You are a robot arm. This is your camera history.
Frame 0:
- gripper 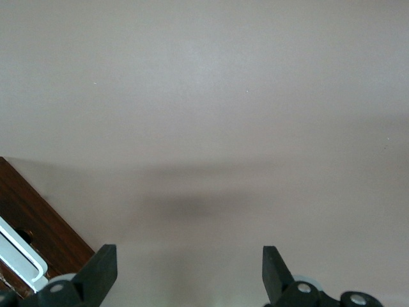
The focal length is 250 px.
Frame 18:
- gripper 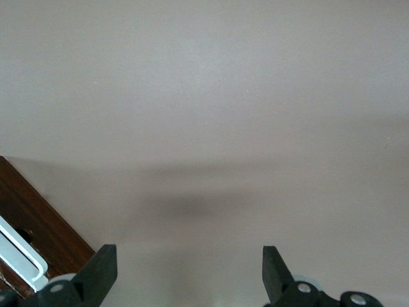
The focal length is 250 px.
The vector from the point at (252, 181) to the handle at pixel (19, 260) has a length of 469 millimetres.
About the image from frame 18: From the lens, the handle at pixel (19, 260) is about 426 millimetres away.
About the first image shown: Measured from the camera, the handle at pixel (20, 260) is 434 millimetres away.
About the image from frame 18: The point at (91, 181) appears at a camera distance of 566 millimetres.
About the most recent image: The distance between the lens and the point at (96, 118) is 529 millimetres.
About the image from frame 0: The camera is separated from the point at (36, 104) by 521 millimetres.
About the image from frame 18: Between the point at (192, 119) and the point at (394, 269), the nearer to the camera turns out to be the point at (192, 119).
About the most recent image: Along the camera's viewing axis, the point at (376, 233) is 611 millimetres out.
